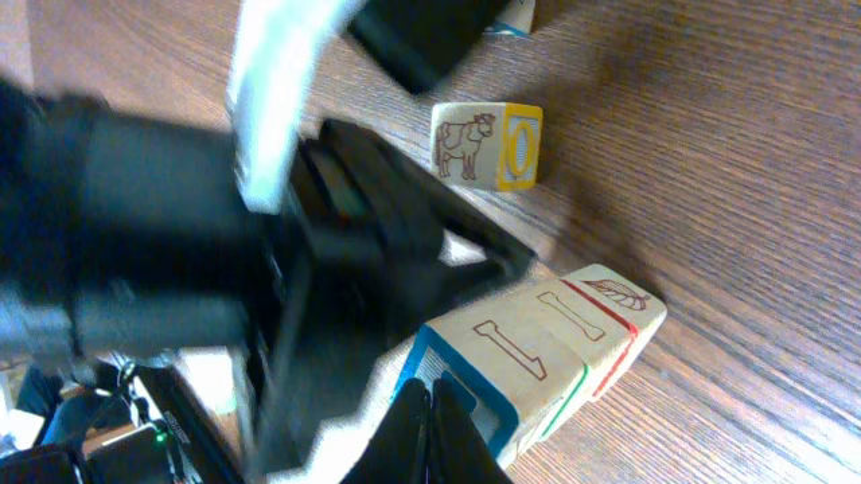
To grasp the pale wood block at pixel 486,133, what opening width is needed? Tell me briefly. Maybe 1.1 in.
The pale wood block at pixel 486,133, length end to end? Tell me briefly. 1.6 in end to end.
